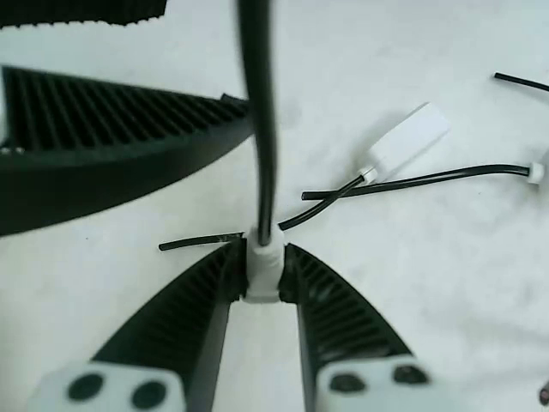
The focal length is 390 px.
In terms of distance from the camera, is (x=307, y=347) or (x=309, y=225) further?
(x=309, y=225)

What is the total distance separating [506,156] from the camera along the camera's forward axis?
0.777ft

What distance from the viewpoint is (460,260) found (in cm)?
21.2

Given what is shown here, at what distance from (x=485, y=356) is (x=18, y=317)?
10.40 inches

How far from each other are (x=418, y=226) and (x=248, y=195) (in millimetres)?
106

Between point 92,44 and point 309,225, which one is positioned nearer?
point 309,225

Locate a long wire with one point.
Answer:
(446, 177)

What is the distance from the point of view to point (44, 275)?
25.3 centimetres

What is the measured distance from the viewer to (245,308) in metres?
0.220

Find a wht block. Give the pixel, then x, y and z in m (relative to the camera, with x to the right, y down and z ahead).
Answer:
(402, 136), at (0.079, -0.038, 0.233)

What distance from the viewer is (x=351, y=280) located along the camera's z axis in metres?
0.218

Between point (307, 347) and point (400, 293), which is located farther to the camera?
point (400, 293)

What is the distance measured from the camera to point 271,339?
0.210m

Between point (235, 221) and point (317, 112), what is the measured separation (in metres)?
0.100

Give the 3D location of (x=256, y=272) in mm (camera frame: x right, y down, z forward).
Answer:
(-4, 24, 128)

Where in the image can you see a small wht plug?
[263,273]

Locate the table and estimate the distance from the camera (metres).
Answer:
[446,283], 0.208 metres

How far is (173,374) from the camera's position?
0.079 meters

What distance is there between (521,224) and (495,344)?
6.9 centimetres

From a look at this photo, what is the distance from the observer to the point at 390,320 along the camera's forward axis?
204mm

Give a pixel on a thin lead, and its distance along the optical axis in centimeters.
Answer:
[330, 196], 23.1 centimeters

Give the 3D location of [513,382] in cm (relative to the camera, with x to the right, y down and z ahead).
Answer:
(11.4, 8.5, 18.2)
